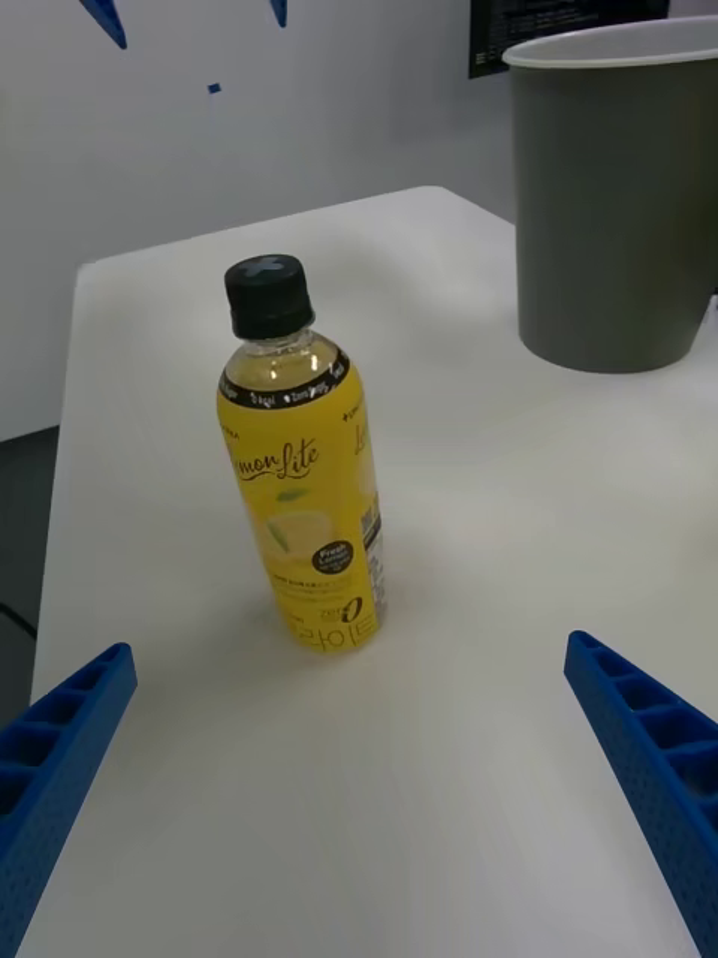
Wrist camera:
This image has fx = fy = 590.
camera frame is x right, y down, z forward. where is the bottle, in centimetres? -2.3, -2.4, 22.6
